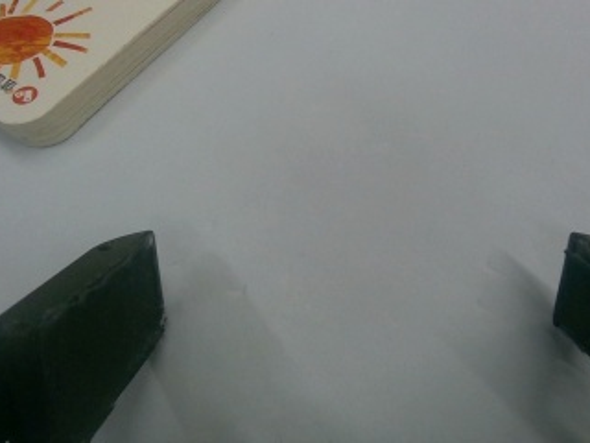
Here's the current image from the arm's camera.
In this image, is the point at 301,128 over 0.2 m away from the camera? nope
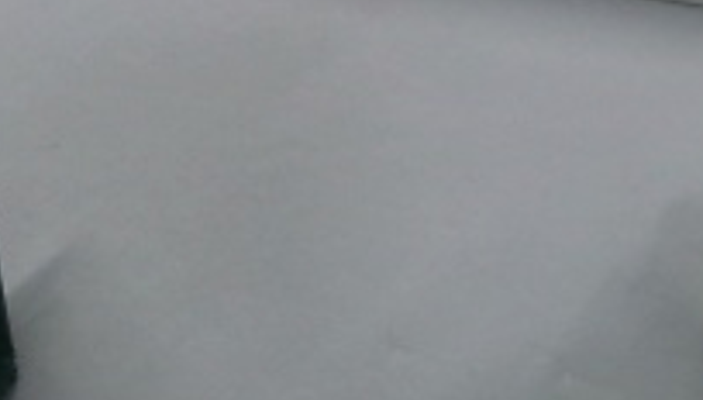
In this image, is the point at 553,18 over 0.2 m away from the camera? nope
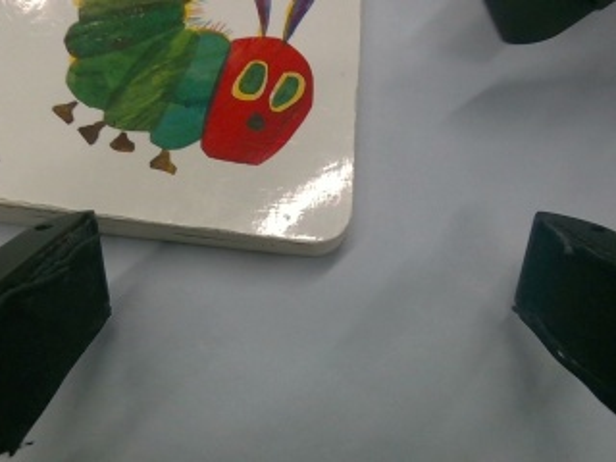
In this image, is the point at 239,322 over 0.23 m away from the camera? nope
